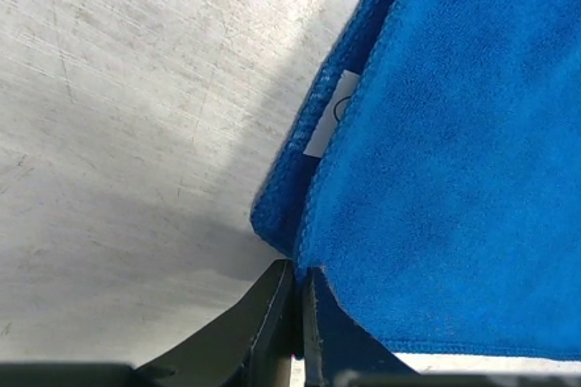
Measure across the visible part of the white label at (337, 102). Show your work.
Physical span ≈ 2.5 cm
Endpoints: (311, 156), (352, 72)
Span in pixels = √((352 - 311)² + (156 - 72)²) = 93 px
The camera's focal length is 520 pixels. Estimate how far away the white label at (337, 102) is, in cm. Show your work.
Depth = focal length · physical span / span in pixels = 520 · 2.5 / 93 = 14.0 cm
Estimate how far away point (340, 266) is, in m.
0.166
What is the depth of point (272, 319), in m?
0.100
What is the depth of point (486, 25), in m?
0.150
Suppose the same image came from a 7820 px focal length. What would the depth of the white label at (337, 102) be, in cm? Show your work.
Depth = focal length · physical span / span in pixels = 7820 · 2.5 / 93 = 210.2 cm
